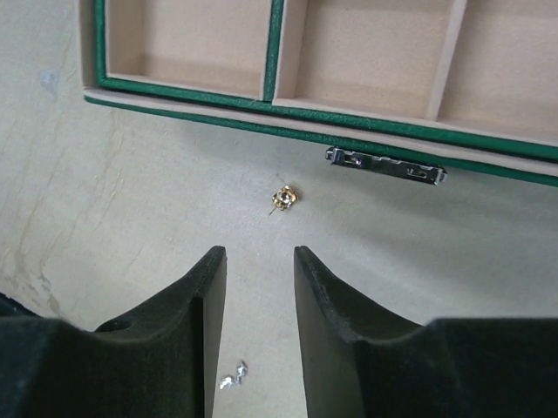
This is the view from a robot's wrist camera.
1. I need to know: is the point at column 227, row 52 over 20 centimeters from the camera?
Nope
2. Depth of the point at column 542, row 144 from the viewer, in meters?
0.101 meters
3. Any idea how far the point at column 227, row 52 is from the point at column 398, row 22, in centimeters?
5.8 centimeters
